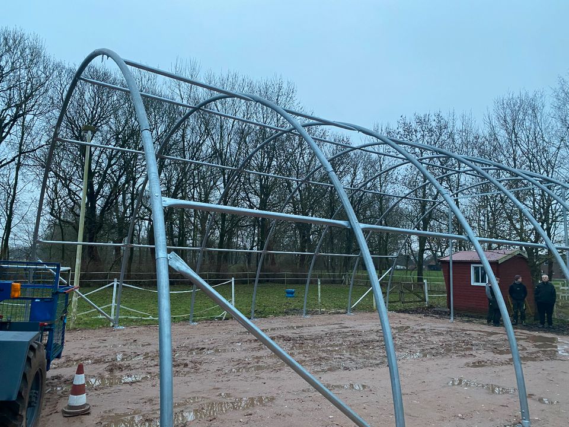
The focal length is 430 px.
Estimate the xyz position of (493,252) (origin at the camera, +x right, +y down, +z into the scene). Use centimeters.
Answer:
(714, 135, 1470)

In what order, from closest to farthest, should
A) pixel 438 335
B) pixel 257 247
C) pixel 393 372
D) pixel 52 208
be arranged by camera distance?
pixel 393 372
pixel 438 335
pixel 52 208
pixel 257 247

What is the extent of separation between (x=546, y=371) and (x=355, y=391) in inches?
146

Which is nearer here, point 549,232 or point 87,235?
point 549,232

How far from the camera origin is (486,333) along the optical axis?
10.8 m

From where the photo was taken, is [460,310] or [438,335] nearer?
[438,335]

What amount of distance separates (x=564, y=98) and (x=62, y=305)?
56.3ft

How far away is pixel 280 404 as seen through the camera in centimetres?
521

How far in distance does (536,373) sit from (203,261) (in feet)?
59.1

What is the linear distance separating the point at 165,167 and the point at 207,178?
2.26m

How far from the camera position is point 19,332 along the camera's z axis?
154 inches

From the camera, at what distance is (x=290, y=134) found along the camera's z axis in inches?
873

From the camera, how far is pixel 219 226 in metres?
25.8

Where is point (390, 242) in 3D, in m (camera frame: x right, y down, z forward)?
(7.16, 1.95, 29.11)

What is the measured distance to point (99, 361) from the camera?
7117 mm

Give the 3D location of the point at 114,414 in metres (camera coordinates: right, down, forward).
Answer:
(-1.88, 2.23, 4.77)

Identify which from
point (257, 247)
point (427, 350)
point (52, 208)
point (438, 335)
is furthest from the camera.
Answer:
point (257, 247)

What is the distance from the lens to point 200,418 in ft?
15.4

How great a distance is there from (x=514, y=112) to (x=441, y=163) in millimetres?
3311

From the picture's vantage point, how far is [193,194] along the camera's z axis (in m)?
23.2

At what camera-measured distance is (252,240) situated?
27969 millimetres

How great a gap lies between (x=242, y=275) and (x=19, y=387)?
19.9 meters

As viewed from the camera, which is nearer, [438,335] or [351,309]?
[438,335]
